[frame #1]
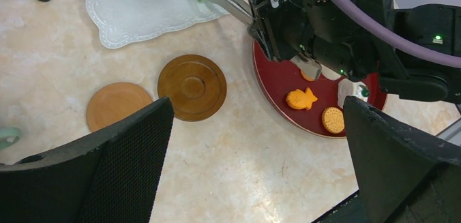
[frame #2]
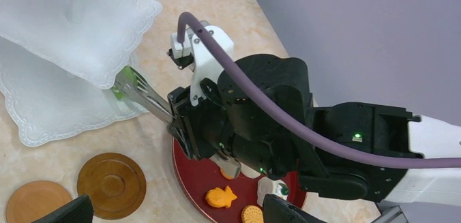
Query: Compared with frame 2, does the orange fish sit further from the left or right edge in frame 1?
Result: left
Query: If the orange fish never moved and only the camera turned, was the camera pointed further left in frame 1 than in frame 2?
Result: yes
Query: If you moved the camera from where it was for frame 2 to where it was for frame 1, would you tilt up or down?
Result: down
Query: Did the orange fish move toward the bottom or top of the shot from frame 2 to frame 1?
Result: top
